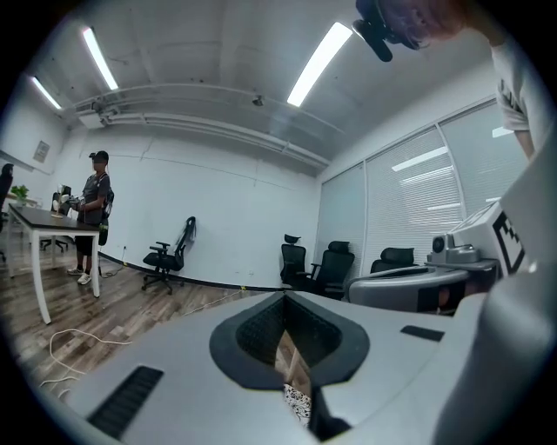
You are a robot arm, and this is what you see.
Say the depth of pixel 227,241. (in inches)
Roughly 85.4 inches.
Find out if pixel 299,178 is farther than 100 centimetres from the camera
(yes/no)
Yes.
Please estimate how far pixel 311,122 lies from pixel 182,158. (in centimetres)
Roughly 259.4 centimetres.
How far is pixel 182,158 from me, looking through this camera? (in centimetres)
Roughly 199.3 centimetres.
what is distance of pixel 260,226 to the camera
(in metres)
Roughly 2.370 metres.
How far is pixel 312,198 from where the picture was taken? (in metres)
Roughly 2.756 metres.
